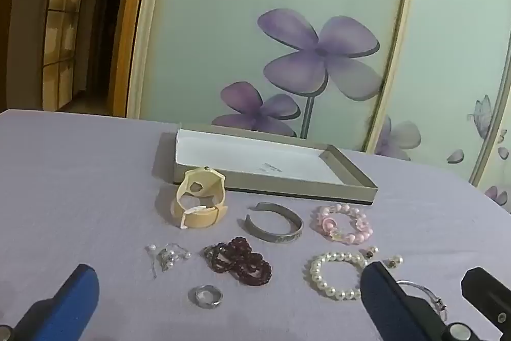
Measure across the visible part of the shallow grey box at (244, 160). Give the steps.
Real size ≈ 30.8 cm
Edge pixels: (175, 152), (365, 174)
Size in pixels = √((365 − 175)² + (174 − 152)²) = 191 px
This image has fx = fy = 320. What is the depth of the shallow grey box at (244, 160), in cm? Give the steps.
Depth = focal length × real size / size in pixels = 320 × 30.8 / 191 = 51.6 cm
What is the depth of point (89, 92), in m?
3.559
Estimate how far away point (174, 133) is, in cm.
56.5
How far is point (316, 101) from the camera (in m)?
0.980
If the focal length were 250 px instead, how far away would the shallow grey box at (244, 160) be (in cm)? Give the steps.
Depth = focal length × real size / size in pixels = 250 × 30.8 / 191 = 40.3 cm
